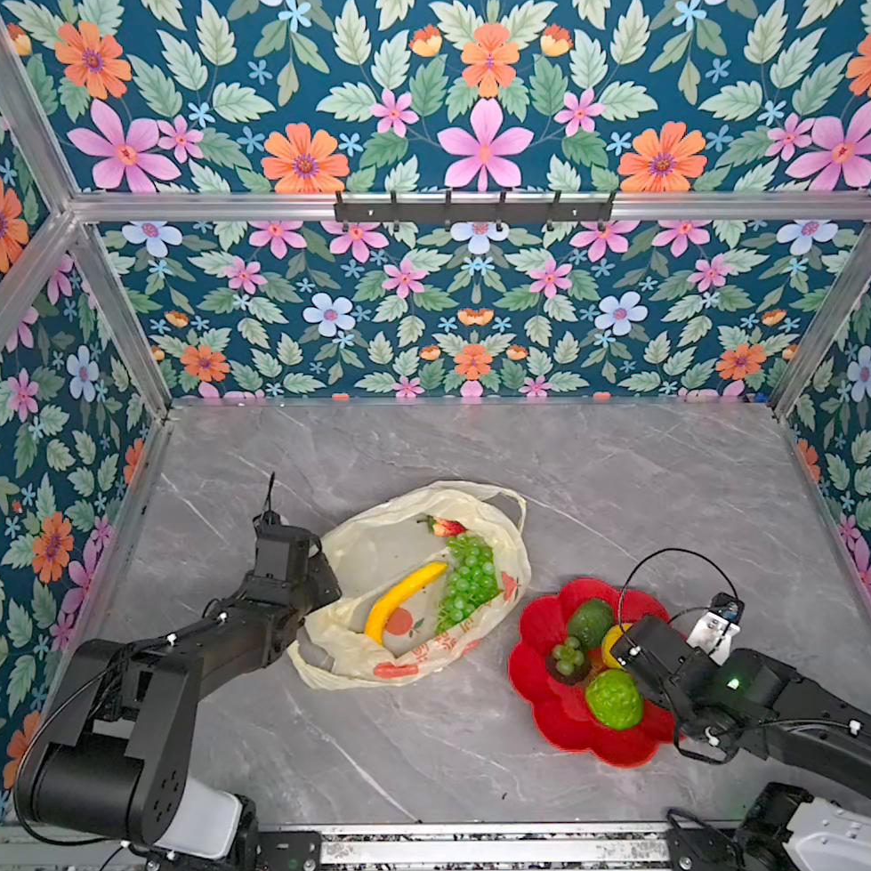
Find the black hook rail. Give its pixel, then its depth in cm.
(559, 213), 93.0 cm
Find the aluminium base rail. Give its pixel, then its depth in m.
(594, 864), 0.767 m
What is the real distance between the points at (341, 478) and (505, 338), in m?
0.38
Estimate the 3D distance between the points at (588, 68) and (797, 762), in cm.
80.4
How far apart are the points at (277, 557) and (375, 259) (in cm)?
53.3
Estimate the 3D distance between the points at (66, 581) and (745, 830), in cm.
96.1
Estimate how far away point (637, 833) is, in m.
0.79
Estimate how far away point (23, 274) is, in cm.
84.1
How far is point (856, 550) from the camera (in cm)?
107.0
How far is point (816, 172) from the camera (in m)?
0.93
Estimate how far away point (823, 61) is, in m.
0.81
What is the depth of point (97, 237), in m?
1.00
